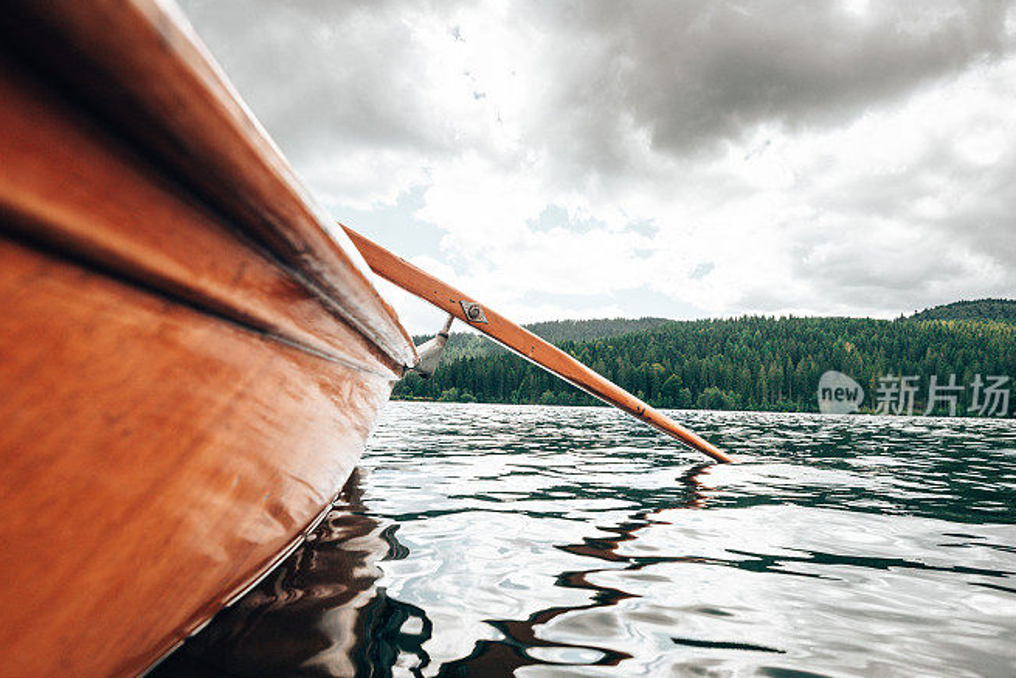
Query: What depth does the camera see the oar shaft @ 523,340 at? Round it.
Result: 2.1 m
Query: How far is the point at 166,75 from the oar shaft @ 523,340? Round it.
Result: 1.2 m
Query: Estimate depth: the point at 148,30. Round it.
Result: 1.7 m
Query: Let me check the distance from the point at 149,193 to the point at 149,48. Round it.
Result: 0.4 m
Query: depth from camera for the point at 149,193
Round it.
Result: 1.7 m
Query: What's the distance from my viewpoint to the point at 166,75? Round it.
Result: 1.7 m
Query: If I'm looking through this camera, how far away is the point at 149,48? Round it.
Result: 1.7 m
